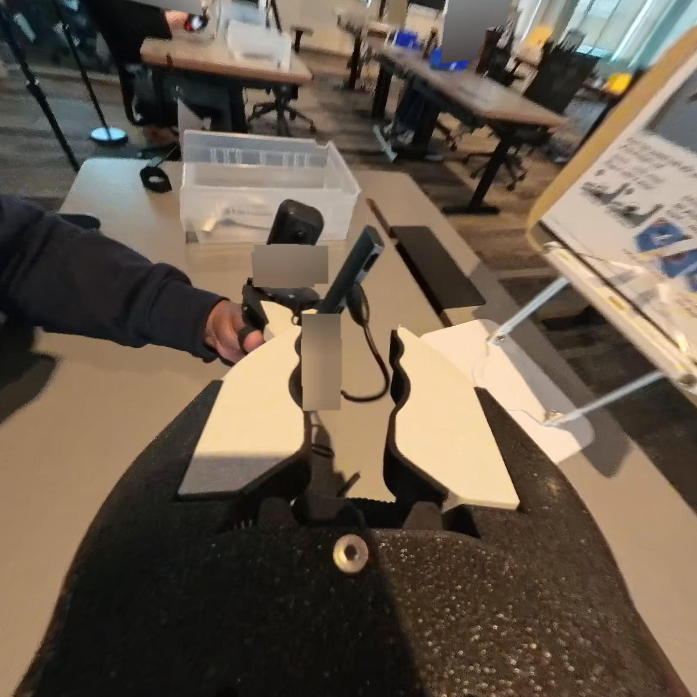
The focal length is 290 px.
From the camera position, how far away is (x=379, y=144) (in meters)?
3.20

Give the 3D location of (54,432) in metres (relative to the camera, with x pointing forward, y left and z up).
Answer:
(0.293, 0.294, -0.085)

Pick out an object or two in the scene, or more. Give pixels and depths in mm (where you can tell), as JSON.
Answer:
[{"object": "black cable", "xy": [371, 350]}, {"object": "hub", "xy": [352, 269], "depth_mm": 181}]

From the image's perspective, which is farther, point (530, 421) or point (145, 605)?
point (530, 421)

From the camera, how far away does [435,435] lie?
0.08 meters

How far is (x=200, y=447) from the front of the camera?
0.234 feet

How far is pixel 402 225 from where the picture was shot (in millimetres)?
654

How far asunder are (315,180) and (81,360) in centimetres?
55.6

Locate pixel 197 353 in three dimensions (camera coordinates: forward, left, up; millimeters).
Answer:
(362, 187, -6)

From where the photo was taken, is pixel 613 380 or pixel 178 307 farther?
pixel 613 380

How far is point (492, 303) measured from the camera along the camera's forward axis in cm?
53.6

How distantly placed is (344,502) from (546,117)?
2792 millimetres

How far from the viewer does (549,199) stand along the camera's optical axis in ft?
1.23

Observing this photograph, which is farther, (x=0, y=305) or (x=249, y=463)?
(x=0, y=305)

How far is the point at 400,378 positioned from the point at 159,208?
0.64 m

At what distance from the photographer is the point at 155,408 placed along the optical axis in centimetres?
32.4

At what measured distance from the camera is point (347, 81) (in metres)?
4.52

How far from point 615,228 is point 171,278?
50.1 centimetres
